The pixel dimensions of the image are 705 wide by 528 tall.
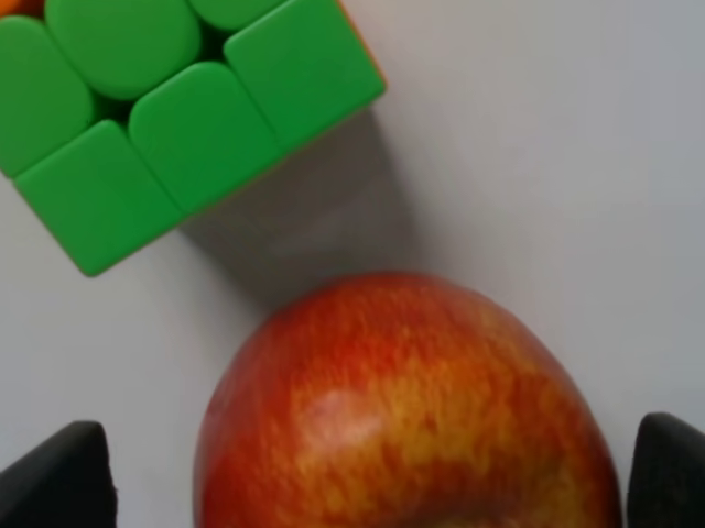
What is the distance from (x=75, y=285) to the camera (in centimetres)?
15.6

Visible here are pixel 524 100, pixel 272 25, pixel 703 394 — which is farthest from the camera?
pixel 703 394

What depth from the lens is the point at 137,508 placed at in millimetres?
176

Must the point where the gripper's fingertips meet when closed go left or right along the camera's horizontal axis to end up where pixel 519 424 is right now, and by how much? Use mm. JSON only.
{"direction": "right", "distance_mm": 21}

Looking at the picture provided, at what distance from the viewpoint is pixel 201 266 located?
0.157 metres

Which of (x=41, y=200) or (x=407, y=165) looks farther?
(x=407, y=165)

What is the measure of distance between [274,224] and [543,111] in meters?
0.067

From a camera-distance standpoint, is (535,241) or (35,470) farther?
(535,241)

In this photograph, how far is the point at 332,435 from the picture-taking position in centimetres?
9.5

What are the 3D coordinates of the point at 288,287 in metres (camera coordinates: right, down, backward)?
(-0.015, 0.005, -0.161)

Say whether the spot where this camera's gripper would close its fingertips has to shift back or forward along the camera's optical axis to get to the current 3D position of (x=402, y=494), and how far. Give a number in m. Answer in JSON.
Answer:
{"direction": "back", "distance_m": 0.024}

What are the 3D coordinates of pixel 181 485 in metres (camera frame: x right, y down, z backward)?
(-0.044, 0.057, -0.174)

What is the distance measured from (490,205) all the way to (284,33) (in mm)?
81

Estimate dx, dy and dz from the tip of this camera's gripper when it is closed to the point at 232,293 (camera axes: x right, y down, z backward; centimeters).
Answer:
(-3.3, -2.5, -4.0)

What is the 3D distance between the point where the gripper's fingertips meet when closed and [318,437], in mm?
26

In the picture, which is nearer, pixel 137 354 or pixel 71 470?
pixel 71 470

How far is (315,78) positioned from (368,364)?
0.140 feet

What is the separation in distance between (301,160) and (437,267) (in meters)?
0.042

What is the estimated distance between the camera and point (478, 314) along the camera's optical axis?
11.2 cm

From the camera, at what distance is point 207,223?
0.154 meters

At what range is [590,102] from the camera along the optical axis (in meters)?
0.154

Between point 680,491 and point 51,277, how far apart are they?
5.34 inches

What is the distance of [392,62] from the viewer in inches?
5.82

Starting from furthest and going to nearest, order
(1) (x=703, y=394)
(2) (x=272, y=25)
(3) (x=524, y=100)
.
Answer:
(1) (x=703, y=394)
(3) (x=524, y=100)
(2) (x=272, y=25)

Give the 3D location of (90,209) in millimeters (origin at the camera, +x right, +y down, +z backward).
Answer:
(-37, -9, -97)

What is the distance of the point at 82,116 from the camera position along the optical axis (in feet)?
0.307

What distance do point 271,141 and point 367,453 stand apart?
0.047 meters
